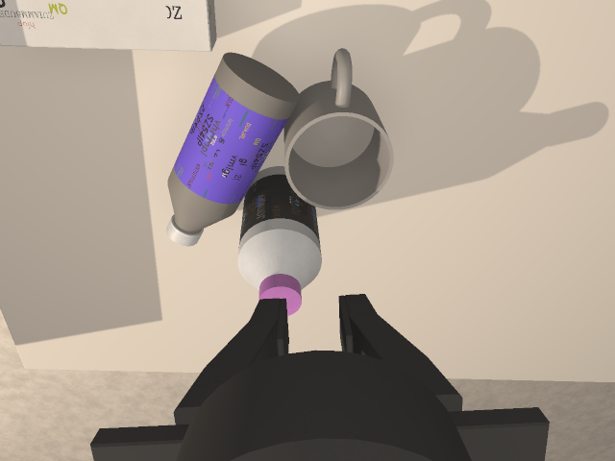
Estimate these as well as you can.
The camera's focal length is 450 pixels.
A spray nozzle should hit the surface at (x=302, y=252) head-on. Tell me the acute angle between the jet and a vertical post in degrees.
Approximately 55°.
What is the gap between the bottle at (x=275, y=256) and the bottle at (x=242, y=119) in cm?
Approximately 0.4cm.
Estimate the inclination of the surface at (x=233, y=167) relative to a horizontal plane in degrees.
Approximately 15°.
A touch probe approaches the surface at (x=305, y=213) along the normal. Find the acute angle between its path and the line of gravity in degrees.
Approximately 90°.
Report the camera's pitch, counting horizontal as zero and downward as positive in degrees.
Approximately 53°.
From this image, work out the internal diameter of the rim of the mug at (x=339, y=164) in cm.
Approximately 7.5cm.
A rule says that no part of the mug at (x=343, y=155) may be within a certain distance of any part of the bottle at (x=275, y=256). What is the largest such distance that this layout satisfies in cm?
Approximately 1.0cm.
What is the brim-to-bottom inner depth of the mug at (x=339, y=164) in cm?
Approximately 6.5cm.
